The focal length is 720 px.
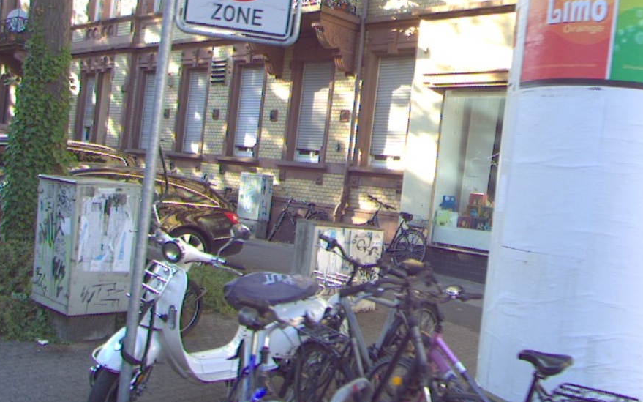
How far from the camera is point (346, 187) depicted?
1446 cm

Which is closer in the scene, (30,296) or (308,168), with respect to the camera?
(30,296)

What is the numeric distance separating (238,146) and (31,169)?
410 inches

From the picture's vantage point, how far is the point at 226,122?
1789cm

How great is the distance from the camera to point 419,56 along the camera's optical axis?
13074 millimetres

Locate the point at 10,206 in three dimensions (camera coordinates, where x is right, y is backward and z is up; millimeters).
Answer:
(-2937, -7444, -52)

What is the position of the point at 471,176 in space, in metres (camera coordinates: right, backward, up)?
(2.69, -12.70, 0.42)

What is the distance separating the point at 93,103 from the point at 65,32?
1604cm

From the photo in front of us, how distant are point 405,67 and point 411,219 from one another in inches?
124

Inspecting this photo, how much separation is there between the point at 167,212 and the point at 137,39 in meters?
12.4

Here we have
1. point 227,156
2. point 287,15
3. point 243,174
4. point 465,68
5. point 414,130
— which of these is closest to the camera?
point 287,15

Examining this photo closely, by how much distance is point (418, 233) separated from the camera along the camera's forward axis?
12252mm

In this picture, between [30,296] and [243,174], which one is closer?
[30,296]

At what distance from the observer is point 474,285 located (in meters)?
11.6

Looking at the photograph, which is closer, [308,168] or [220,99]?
[308,168]

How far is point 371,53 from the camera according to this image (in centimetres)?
1438

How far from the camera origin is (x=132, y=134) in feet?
70.2

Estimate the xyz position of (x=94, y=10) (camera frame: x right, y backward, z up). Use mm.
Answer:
(-6896, -23737, 5647)

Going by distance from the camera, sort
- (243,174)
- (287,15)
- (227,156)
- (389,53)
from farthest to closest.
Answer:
1. (227,156)
2. (243,174)
3. (389,53)
4. (287,15)

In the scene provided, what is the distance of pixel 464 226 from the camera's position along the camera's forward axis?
1244cm

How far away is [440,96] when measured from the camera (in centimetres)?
1264

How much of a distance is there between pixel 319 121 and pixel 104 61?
9.55 metres

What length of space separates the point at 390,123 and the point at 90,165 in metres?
5.99
